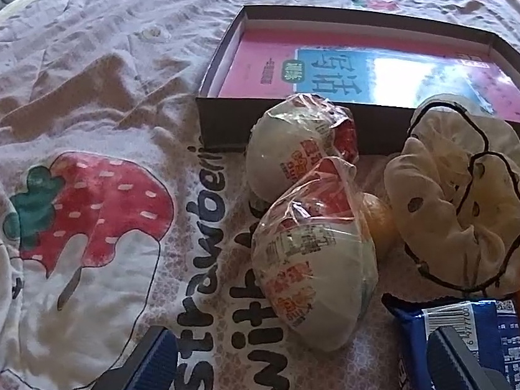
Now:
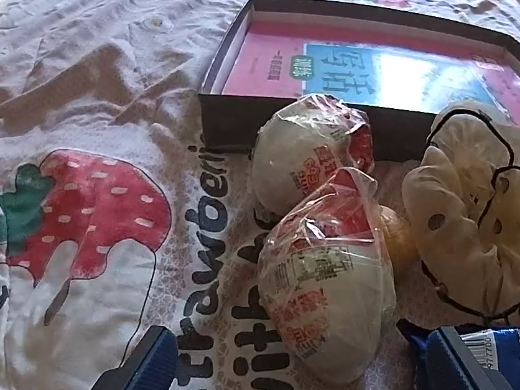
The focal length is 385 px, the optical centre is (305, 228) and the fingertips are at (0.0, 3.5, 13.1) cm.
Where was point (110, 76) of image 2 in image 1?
[113, 84]
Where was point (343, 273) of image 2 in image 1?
[326, 247]
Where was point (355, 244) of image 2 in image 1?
[337, 222]
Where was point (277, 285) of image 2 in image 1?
[268, 261]
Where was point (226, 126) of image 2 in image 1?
[222, 126]
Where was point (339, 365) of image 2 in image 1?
[326, 331]
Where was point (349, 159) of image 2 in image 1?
[334, 151]
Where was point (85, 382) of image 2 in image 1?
[96, 359]
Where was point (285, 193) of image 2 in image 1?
[275, 182]
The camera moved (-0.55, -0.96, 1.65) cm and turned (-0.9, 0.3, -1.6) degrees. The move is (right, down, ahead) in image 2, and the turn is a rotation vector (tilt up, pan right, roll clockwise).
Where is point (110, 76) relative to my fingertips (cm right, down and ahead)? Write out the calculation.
Same point in image 1: (113, 84)
Lens distortion: too large to triangulate
Depth ≈ 27.0 cm
Right of the camera ≈ -16.1 cm
Down from the camera ≈ -12.6 cm
From the fingertips = (right, down, depth) - fingertips = (-16.1, -12.6, 27.0) - (0.0, 3.5, 13.1) = (-16.1, -16.1, 13.9) cm
Is that point where the fingertips would close? no
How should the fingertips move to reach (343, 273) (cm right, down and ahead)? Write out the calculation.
Same point in image 1: (326, 247)
Lens distortion: small
With the camera's turn undone = (326, 247) rotated by (0.9, -0.3, 1.6) degrees = (324, 241)
Disparity in y = 241 - 273 = -32 px
Pixels from centre = 241 - 228 = 13 px
Depth = (focal length * move down - pixels from centre * move ahead) / disparity = (385 * (-0.96) - 13 * 1.65) / (-32) = (-369.6 - 21.45) / (-32) = -391.05 / (-32) = 12.2 cm
Right of the camera = (x - centre x) * depth / focal length = (343 - 305) * 12.2 / 385 = 1.2 cm
Down from the camera = (y - centre y) * depth / focal length = (273 - 228) * 12.2 / 385 = 1.4 cm
From the fingertips = (right, down, depth) - fingertips = (1.2, 1.4, 12.2) - (0.0, 3.5, 13.1) = (1.2, -2.1, -0.9) cm
Is that point where the fingertips would close? no
